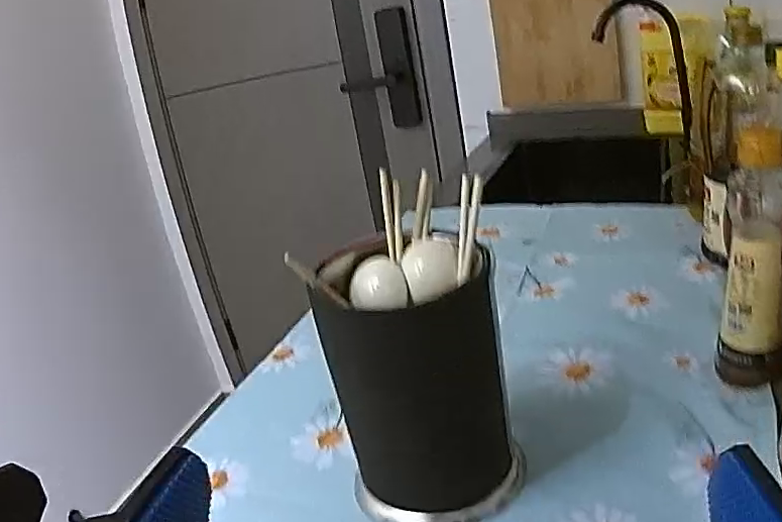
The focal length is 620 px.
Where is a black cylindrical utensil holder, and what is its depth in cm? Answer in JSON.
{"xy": [420, 381], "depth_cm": 33.0}
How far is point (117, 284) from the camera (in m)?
1.598
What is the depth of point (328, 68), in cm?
140.6
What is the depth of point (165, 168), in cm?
167.5
